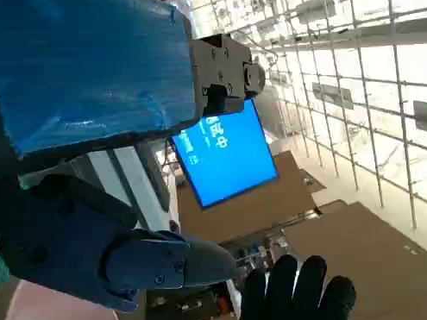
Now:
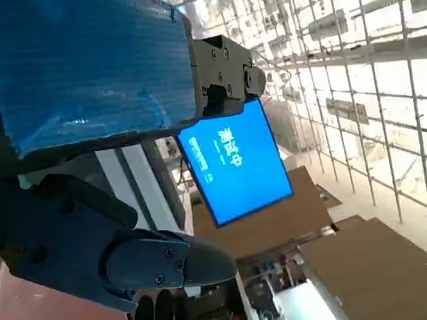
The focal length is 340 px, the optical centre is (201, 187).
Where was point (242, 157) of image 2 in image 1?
[228, 139]
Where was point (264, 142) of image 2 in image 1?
[250, 126]
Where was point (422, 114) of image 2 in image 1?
[405, 100]
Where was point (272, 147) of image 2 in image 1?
[258, 132]
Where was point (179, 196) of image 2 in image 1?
[164, 179]
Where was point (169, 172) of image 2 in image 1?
[153, 154]
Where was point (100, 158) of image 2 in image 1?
hidden
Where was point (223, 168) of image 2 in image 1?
[209, 150]
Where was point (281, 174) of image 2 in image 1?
[267, 159]
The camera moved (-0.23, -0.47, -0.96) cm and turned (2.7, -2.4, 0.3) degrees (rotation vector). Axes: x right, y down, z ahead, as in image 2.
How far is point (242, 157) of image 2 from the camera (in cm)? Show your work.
Same point in image 1: (228, 139)
Lens distortion: small
With the camera's turn undone = (228, 139) rotated by (-2.7, 2.4, -0.3) degrees = (242, 155)
Shift in y = 155 − 157 = -2 px, too small to triangulate
Depth ≈ 127.8 cm
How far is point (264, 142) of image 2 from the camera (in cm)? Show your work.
Same point in image 1: (250, 126)
Lens distortion: small
With the camera's turn undone = (250, 126) rotated by (-2.7, 2.4, -0.3) degrees = (264, 142)
Shift in x = 264 − 264 = 0 px, too small to triangulate
Depth ≈ 127.6 cm
